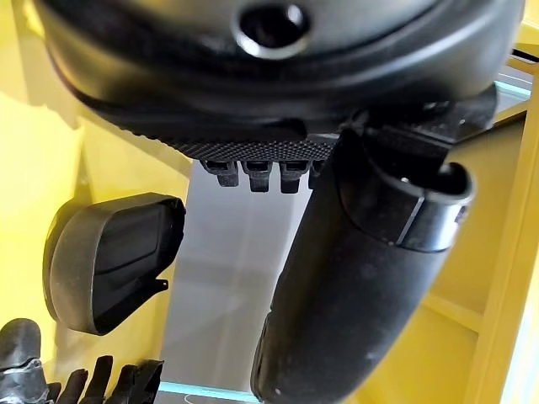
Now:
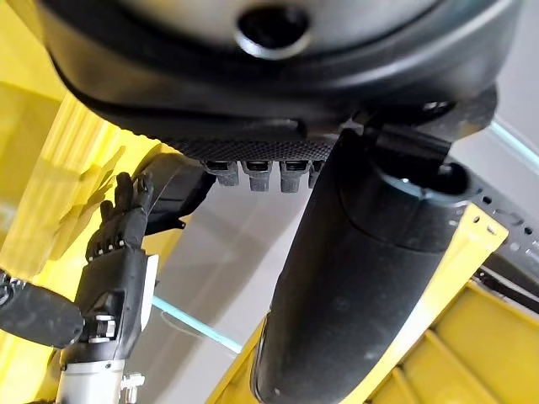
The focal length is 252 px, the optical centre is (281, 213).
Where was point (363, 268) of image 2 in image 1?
on the gripper
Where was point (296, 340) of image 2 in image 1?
on the gripper
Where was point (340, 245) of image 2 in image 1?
on the gripper
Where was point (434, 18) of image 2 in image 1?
on the gripper
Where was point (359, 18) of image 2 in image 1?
on the gripper
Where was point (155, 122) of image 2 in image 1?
on the gripper
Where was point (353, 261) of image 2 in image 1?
on the gripper
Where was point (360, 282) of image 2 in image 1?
on the gripper
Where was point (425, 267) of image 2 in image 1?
on the gripper
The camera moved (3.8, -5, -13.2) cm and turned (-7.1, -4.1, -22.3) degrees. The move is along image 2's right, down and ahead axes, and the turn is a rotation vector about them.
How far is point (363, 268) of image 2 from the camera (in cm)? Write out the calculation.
Match in image 1: it moves with the camera, so can't triangulate
Estimated depth ≈ 6.4 cm
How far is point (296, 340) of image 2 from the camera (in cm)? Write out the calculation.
Match in image 1: it moves with the camera, so can't triangulate
Estimated depth ≈ 7.7 cm
